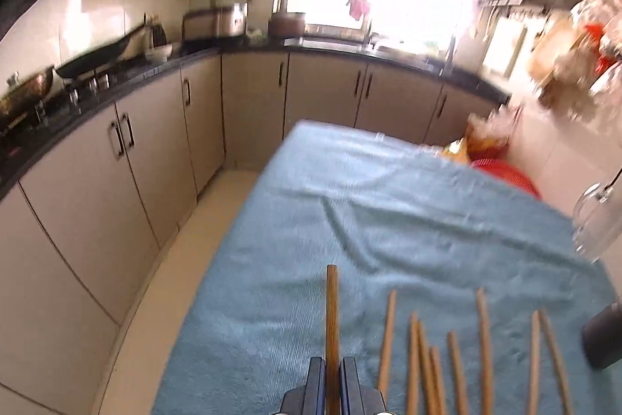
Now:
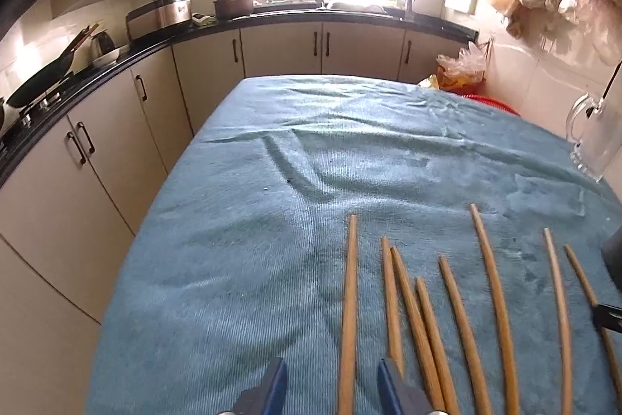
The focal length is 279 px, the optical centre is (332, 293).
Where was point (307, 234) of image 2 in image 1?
[358, 300]
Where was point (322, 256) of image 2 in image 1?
[367, 321]
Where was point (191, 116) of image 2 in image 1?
[226, 131]
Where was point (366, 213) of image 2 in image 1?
[402, 289]
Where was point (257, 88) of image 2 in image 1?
[314, 138]
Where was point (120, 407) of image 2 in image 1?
[194, 414]
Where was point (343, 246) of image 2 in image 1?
[383, 315]
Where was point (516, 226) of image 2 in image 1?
[511, 309]
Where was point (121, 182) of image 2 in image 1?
[152, 181]
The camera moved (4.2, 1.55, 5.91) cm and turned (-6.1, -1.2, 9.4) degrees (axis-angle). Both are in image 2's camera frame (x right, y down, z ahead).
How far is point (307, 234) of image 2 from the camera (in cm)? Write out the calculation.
Same point in image 1: (358, 300)
Lens distortion: small
Without the rotation = (358, 300) rotated by (6.1, 1.2, -9.4) degrees = (362, 266)
Parallax in x = 362 - 307 = 55 px
Pixels from centre = 362 - 332 = 30 px
Depth = (focal length × move right - pixels from centre × move ahead) / parallax = (279 × 4.2 - 30 × 5.91) / 55 = (1171.8 - 177.3) / 55 = 994.5 / 55 = 18.1 cm
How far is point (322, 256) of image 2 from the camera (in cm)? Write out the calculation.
Same point in image 1: (367, 321)
Lens distortion: small
Without the rotation = (367, 321) rotated by (6.1, 1.2, -9.4) degrees = (374, 285)
Parallax in x = 374 - 322 = 52 px
Pixels from centre = 374 - 332 = 42 px
Depth = (focal length × move right - pixels from centre × move ahead) / parallax = (279 × 4.2 - 42 × 5.91) / 52 = (1171.8 - 248.22) / 52 = 923.58 / 52 = 17.8 cm
